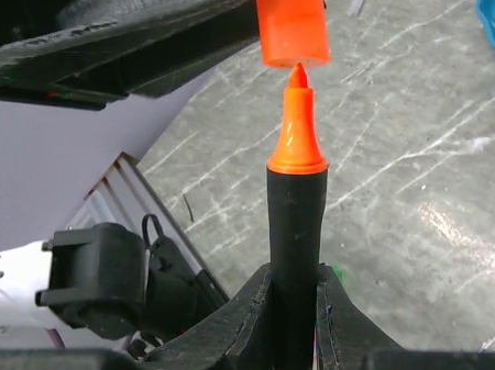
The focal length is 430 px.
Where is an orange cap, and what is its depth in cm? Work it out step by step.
Location: (292, 8)
Opposite edges: (259, 18), (323, 11)
Apparent size = sqrt((323 - 259)^2 + (18 - 11)^2) = 64 px
Actual size: about 1.7 cm
Distance from the camera = focal length * actual size / apparent size = 430 * 1.7 / 64 = 11.4 cm
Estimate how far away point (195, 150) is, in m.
0.565
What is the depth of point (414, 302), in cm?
34.8
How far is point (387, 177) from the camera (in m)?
0.403
